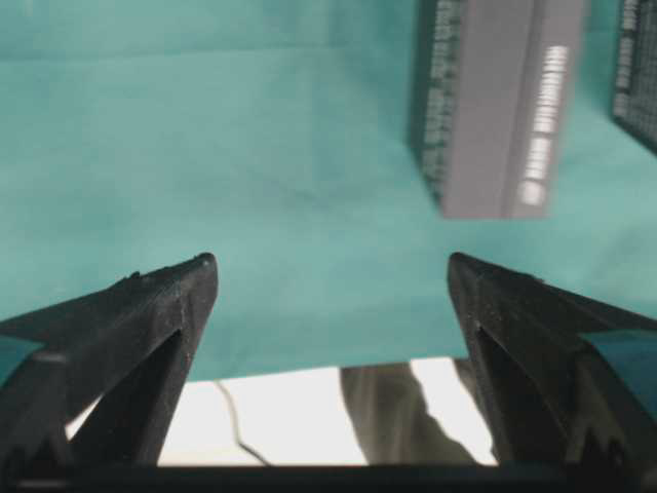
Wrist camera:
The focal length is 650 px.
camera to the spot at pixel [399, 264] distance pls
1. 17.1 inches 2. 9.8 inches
1
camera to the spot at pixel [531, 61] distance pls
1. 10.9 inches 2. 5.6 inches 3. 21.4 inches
1
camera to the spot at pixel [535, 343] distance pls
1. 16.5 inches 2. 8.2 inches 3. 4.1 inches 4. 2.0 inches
3
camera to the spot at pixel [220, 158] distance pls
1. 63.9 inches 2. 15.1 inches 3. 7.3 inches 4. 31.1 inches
2
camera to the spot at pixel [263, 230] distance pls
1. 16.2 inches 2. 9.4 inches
1
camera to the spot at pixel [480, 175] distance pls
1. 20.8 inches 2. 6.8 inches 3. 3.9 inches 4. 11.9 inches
4
